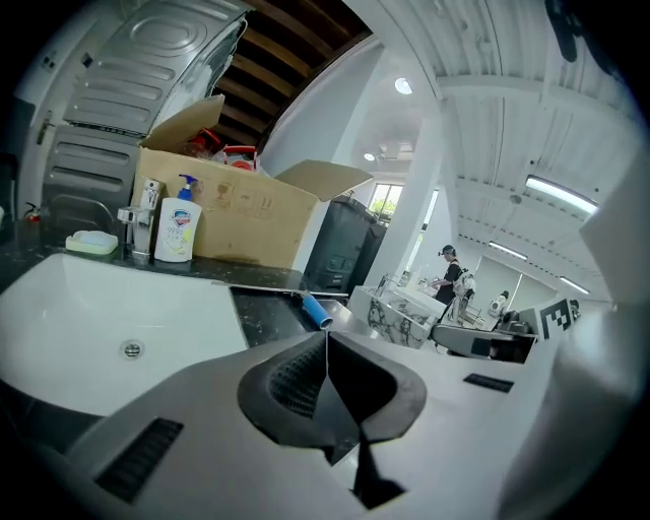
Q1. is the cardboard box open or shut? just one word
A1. open

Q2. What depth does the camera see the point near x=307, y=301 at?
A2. 0.348 meters

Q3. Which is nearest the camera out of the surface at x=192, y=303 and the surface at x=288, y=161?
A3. the surface at x=192, y=303

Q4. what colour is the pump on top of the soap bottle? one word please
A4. blue

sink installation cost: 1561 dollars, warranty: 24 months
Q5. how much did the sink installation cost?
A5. the sink installation cost 1561 dollars.

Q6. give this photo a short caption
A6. gripper beside a white sink

